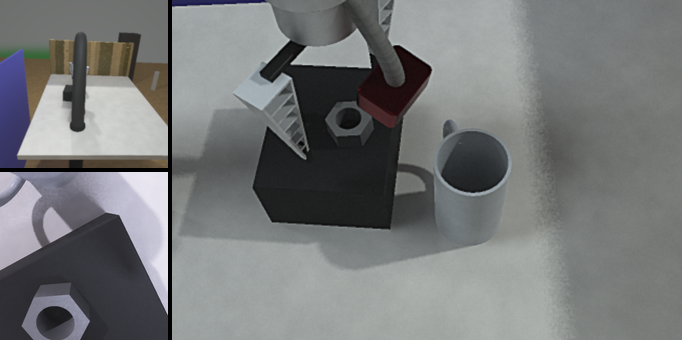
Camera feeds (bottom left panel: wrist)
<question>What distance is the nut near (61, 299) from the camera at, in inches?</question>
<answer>about 4.7 inches</answer>
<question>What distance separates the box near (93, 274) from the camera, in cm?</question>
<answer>about 13.8 centimetres</answer>
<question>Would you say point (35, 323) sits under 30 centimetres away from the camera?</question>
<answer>yep</answer>
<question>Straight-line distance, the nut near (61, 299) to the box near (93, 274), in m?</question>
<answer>about 0.030 metres</answer>
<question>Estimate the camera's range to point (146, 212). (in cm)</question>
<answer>about 20.3 centimetres</answer>
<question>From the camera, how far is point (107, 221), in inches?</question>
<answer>about 5.1 inches</answer>
